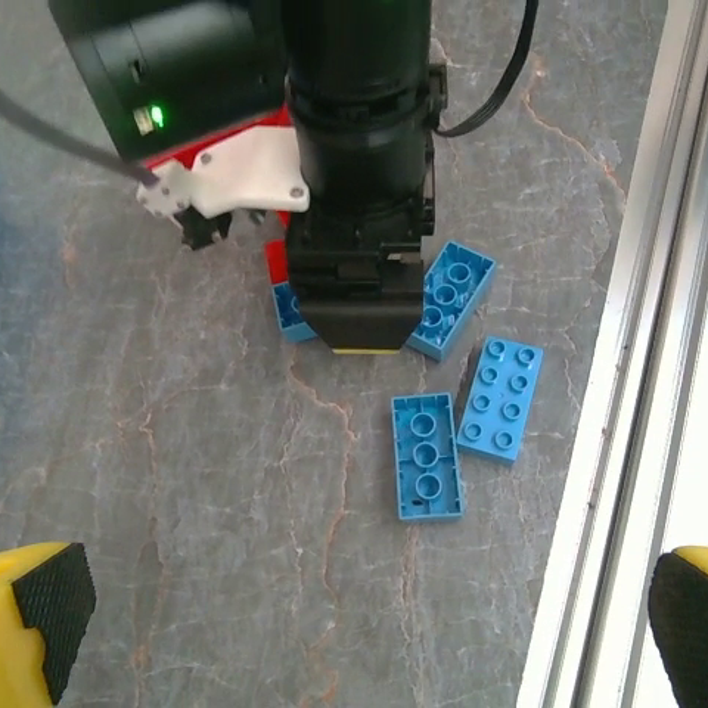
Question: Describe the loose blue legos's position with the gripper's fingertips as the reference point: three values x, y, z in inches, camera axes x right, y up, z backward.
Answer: 1.3, -0.7, -8.3

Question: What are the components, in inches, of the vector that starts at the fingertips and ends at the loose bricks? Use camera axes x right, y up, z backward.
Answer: 2.8, 0.5, -8.4

